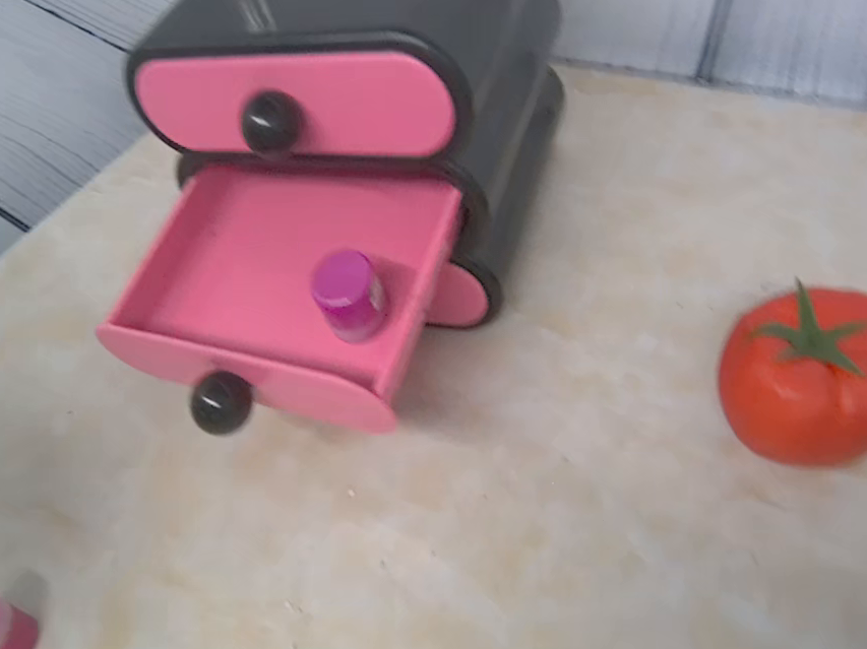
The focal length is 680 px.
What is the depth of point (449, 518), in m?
0.346
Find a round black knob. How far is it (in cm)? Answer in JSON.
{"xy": [221, 396], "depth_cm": 32.1}
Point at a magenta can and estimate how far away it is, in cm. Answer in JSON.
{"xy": [350, 300], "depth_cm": 31.6}
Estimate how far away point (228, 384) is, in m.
0.324
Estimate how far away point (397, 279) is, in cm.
33.9
